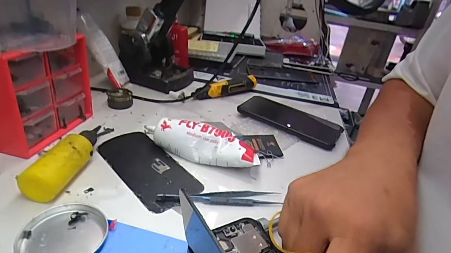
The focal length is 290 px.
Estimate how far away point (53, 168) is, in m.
0.308
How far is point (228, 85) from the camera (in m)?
0.552
